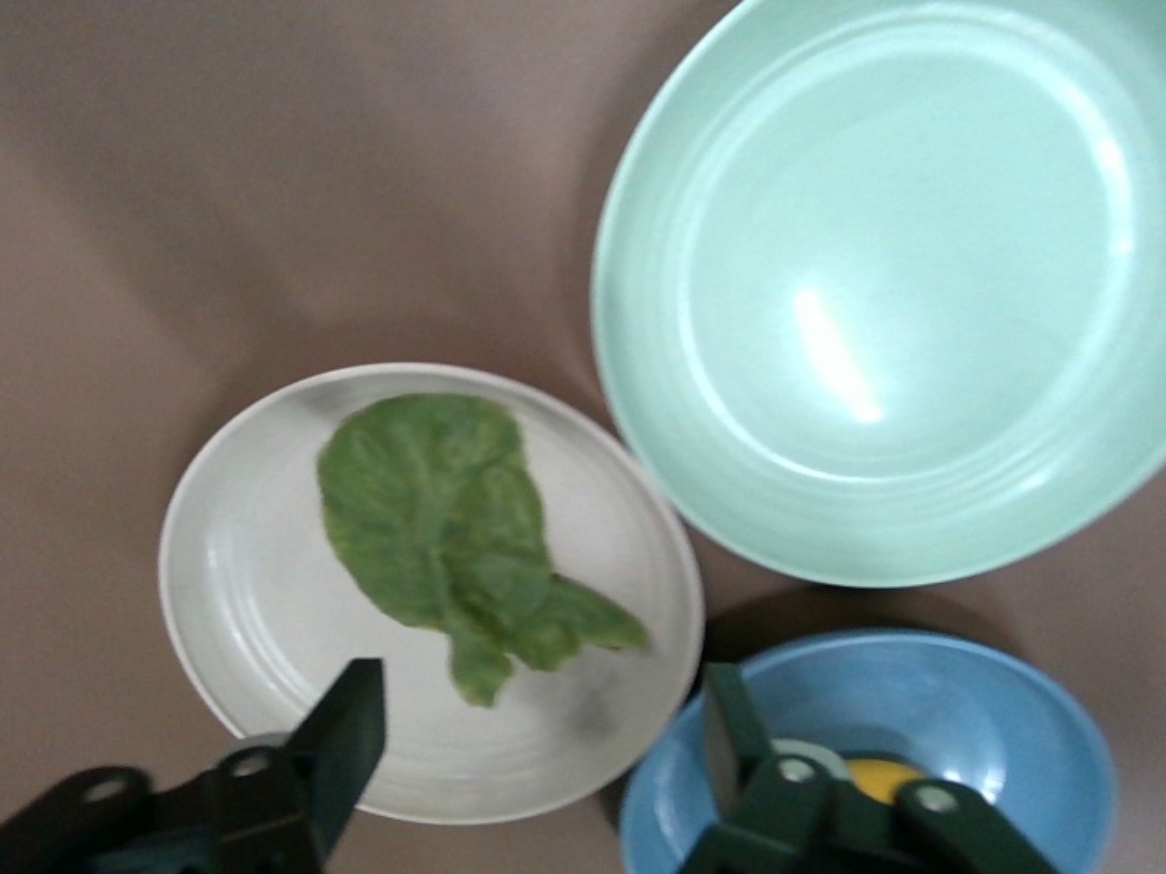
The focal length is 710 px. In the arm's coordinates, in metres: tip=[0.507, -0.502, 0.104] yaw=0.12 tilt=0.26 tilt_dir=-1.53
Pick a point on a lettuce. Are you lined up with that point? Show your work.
Lettuce: pixel (436, 521)
Going straight down, the gripper lands at: (565, 520)
Gap right in the picture ≈ -0.045 m
Gap up in the picture ≈ 0.006 m
Picture right, in the arm's axes = (cos(yaw), sin(yaw)) = (cos(0.12), sin(0.12)) = (0.993, 0.120)
Picture up, in the arm's axes = (-sin(yaw), cos(yaw)) = (-0.120, 0.993)
Move = gap right · picture right + gap up · picture up = -0.045 · (0.993, 0.120) + 0.006 · (-0.120, 0.993) = (-0.045, 0.001) m
Target = tip + move = (0.507, -0.502) + (-0.045, 0.001) = (0.462, -0.501) m
Distance to move = √((-0.045)² + 0.001²) = 0.045 m
Lined up (within 0.02 m)? 0.045 ≥ 0.02, so no
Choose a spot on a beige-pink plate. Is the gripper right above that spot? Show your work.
Beige-pink plate: pixel (239, 565)
Going straight down, the gripper lands at: (565, 520)
Gap right in the picture ≈ -0.125 m
Gap up in the picture ≈ -0.018 m
Picture right, in the arm's axes = (cos(yaw), sin(yaw)) = (cos(0.12), sin(0.12)) = (0.993, 0.120)
Picture up, in the arm's axes = (-sin(yaw), cos(yaw)) = (-0.120, 0.993)
Move = gap right · picture right + gap up · picture up = -0.125 · (0.993, 0.120) + (-0.018) · (-0.120, 0.993) = (-0.122, -0.033) m
Target = tip + move = (0.507, -0.502) + (-0.122, -0.033) = (0.385, -0.535) m
Distance to move = √((-0.122)² + (-0.033)²) = 0.126 m
Lined up (within 0.02 m)? 0.126 ≥ 0.02, so no
